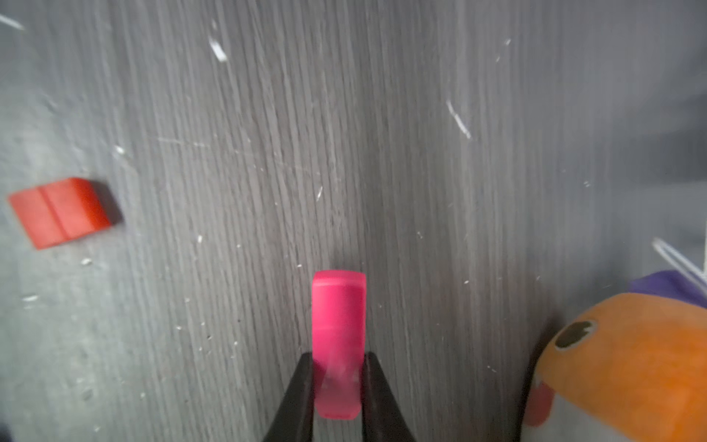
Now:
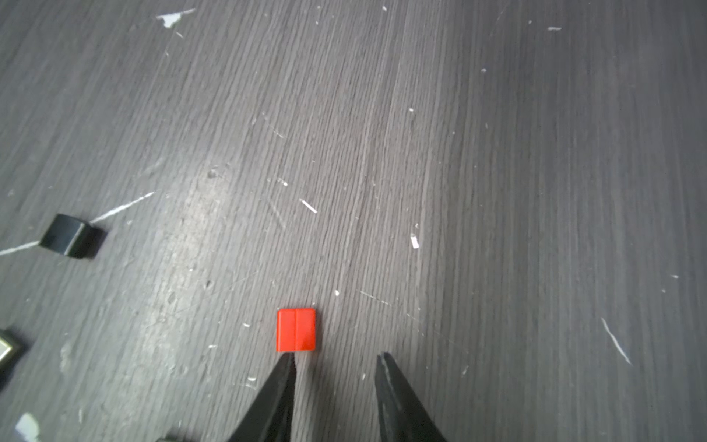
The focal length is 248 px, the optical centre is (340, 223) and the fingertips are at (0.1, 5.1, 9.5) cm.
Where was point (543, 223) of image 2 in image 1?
out of view
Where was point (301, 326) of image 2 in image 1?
[64, 206]
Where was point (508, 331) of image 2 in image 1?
[359, 140]
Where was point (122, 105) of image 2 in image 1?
out of view
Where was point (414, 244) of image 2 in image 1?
[218, 54]
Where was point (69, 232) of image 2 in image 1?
out of view
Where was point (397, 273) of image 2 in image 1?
[206, 101]
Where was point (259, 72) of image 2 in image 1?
out of view
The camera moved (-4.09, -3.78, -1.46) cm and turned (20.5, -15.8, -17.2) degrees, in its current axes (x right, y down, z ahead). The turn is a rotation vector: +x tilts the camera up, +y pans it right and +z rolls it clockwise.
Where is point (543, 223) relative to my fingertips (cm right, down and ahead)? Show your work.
Match in image 1: out of view, so can't triangulate
Depth by eye ≈ 13.8 cm
Right of the camera = (x − centre x) × depth ÷ focal length = (543 − 340) × 13.8 ÷ 248 = 11.3 cm
Down from the camera = (y − centre y) × depth ÷ focal length = (223 − 223) × 13.8 ÷ 248 = 0.0 cm
From the fingertips = (right, down, depth) − fingertips = (11.3, 0.0, 13.8) − (0.1, 5.1, 9.5) = (11.2, -5.1, 4.3) cm
Would the fingertips close on that exact spot? no
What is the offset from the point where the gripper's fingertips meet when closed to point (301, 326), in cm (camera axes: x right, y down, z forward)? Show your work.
Match in image 1: (64, 206)
Lens distortion: small
With the camera's turn undone = (64, 206) rotated by (-20.5, 15.8, 17.2) degrees = (186, 234)
Disparity in x = 186 − 301 = -115 px
Pixels from centre = 186 − 340 = -154 px
Depth = (focal length × move right − pixels from centre × move ahead) ÷ disparity = (248 × (-4.09) − (-154) × (-1.46)) ÷ (-115) = (-1014.32 − 224.84) ÷ (-115) = -1239.16 ÷ (-115) = 10.8 cm
Right of the camera ≈ -1.7 cm
Down from the camera ≈ 4.2 cm
From the fingertips = (right, down, depth) − fingertips = (-1.7, 4.2, 10.8) − (0.1, 5.1, 9.5) = (-1.8, -0.9, 1.3) cm
Would the fingertips close on that exact spot? no
